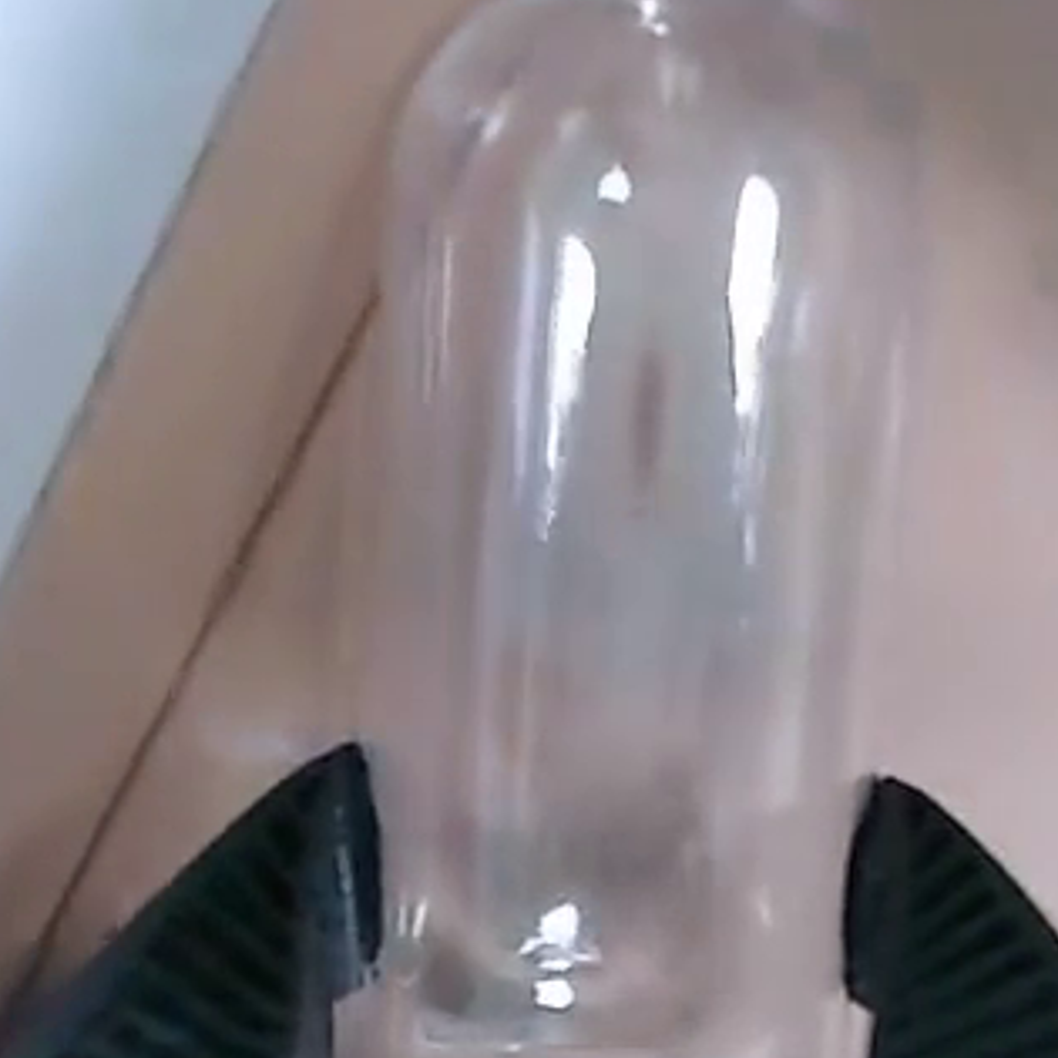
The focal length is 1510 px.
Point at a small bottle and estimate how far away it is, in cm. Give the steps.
Position in the image: (649, 260)
Edges: (371, 544), (859, 592)
Size in the image = √((859 − 371)² + (592 − 544)²) = 490 px
Actual size ≈ 4.5 cm
Distance = focal length × actual size ÷ size in the image = 1510 × 4.5 ÷ 490 = 13.9 cm
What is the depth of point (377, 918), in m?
0.13
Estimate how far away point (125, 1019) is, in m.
0.10
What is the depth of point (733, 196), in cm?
12.7
